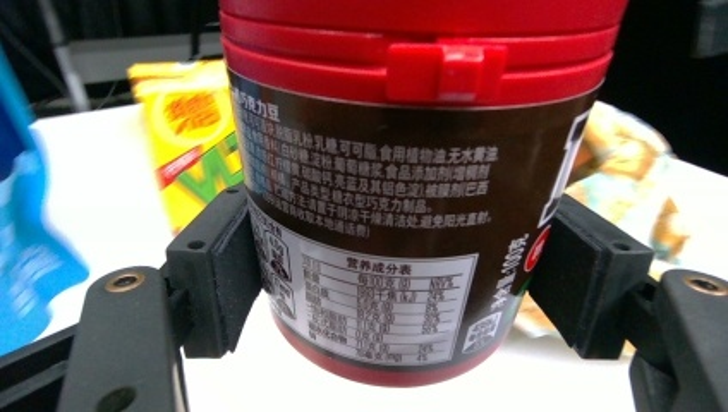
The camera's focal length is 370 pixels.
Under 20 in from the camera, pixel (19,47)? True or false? False.
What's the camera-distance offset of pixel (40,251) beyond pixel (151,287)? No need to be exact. Approximately 5 in.
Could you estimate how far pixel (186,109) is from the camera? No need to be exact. Approximately 7 in.
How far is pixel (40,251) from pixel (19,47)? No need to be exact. Approximately 70 in.
